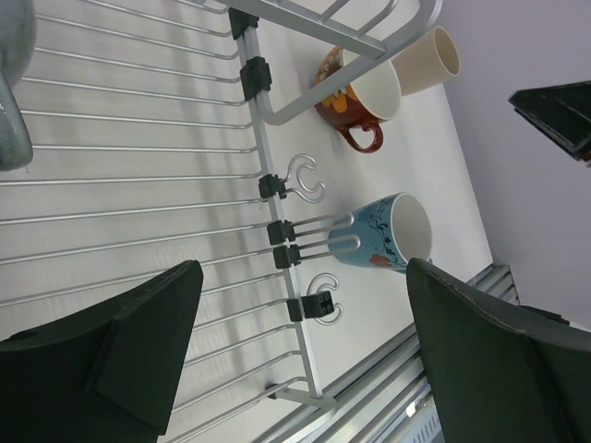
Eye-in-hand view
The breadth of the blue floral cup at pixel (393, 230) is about 7.9 cm.
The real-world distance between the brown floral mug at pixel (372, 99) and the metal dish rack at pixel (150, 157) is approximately 30.6 cm.
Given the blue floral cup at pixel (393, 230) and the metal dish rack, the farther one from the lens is the blue floral cup.
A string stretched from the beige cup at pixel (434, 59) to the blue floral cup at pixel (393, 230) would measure 27.7 cm.
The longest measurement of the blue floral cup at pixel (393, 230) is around 11.2 cm.
